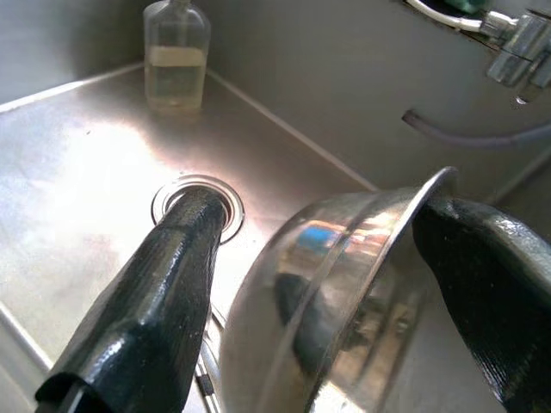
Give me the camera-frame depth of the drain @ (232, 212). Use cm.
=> 41.8 centimeters.
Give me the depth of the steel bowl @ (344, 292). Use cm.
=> 7.2 centimeters.
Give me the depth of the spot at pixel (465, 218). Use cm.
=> 7.7 centimeters.
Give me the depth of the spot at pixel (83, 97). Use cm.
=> 46.5 centimeters.
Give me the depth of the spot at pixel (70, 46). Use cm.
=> 43.0 centimeters.
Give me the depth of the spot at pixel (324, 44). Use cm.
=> 42.8 centimeters.
